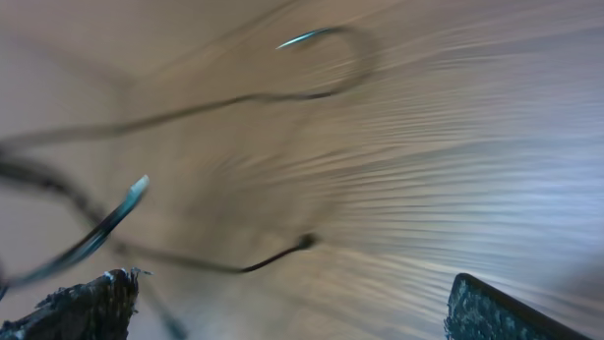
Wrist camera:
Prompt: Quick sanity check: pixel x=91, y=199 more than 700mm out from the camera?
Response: Yes

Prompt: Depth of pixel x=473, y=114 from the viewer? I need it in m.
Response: Pixel x=473, y=114 sits about 0.313m away.

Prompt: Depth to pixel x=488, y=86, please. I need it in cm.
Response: Its depth is about 30.8cm.

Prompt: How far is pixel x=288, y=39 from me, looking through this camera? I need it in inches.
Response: 20.3in from the camera.

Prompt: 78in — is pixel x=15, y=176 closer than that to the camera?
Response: Yes

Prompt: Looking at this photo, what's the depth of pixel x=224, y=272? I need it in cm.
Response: I'd say 52.6cm.

